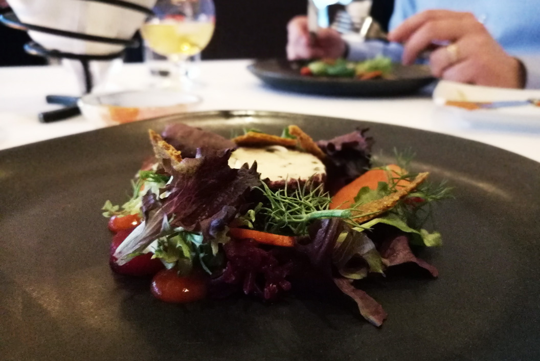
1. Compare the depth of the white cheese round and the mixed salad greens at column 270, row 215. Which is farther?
The white cheese round
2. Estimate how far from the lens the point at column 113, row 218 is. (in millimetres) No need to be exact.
327mm
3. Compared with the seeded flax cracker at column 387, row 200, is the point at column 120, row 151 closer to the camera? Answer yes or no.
No
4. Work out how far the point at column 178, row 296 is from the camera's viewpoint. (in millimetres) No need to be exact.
283mm
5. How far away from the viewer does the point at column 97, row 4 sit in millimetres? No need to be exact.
531mm
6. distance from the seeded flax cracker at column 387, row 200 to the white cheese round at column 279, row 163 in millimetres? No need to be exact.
77mm
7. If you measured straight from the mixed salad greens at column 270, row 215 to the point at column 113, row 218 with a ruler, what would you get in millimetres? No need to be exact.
77mm
